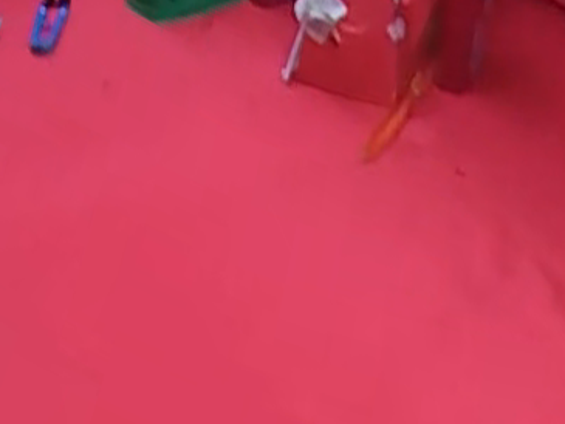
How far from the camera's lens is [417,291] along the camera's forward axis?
729mm

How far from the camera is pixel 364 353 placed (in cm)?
73.5

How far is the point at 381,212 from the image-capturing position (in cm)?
76.7

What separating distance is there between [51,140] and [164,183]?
9.0 cm

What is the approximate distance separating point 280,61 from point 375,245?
0.15 metres

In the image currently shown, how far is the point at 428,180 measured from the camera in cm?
75.9

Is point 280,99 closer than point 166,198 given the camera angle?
No

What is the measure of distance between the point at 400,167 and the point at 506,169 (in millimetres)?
72

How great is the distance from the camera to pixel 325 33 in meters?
0.79

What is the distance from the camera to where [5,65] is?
82.5 centimetres

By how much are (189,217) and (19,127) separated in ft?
0.49

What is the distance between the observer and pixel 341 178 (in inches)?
31.49

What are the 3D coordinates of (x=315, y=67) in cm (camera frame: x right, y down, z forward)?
(2.4, -10.6, 82.1)

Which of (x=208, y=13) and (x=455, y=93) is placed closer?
(x=455, y=93)

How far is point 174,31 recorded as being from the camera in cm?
88.4

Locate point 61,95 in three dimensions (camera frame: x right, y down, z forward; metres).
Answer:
(-0.161, -0.085, 0.804)

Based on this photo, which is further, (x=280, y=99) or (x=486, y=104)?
(x=280, y=99)

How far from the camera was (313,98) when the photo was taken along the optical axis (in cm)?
81.6

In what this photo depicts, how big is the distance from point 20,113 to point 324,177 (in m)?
0.22

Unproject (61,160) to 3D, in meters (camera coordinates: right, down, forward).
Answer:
(-0.154, -0.036, 0.770)

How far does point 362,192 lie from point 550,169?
13.6 cm
